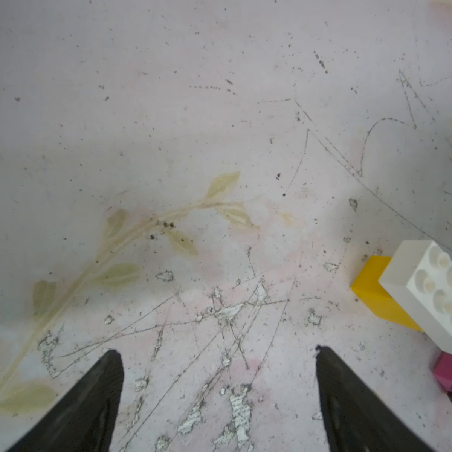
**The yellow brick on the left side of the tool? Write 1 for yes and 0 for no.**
0

